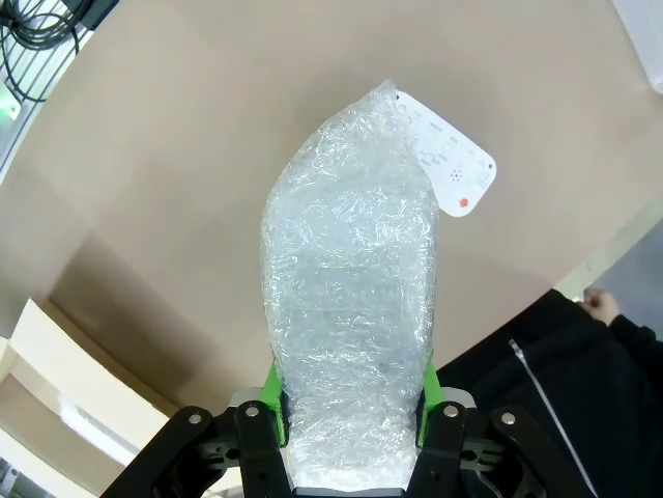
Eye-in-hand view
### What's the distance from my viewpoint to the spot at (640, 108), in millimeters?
342

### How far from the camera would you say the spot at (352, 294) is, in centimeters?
12

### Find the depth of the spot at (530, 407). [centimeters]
44

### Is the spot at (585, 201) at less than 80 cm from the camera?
yes

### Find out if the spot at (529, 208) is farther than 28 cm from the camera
yes

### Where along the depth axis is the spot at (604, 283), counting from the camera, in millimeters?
1506

